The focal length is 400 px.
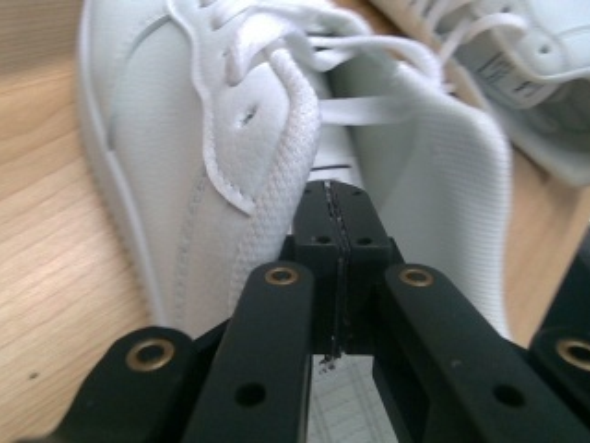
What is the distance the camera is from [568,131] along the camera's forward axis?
0.973ft

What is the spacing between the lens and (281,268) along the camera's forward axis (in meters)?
0.080

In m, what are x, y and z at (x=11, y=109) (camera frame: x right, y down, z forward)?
(-0.110, -0.043, 0.156)

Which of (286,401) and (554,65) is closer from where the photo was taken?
(286,401)

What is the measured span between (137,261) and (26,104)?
0.081 m

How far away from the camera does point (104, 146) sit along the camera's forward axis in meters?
0.141

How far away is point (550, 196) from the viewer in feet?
0.961

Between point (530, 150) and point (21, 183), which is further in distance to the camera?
point (530, 150)

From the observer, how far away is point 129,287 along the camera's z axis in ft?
0.488

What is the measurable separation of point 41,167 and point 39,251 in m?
0.034

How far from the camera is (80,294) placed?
0.462 ft

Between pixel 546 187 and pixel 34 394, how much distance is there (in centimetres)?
32.9

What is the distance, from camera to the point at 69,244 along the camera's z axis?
5.75 inches

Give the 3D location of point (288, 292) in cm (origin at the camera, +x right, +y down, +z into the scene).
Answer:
(-0.1, 1.3, 7.3)

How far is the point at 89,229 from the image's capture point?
0.495 feet

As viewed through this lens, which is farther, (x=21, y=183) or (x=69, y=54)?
(x=69, y=54)

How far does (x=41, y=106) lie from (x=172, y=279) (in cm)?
10.7
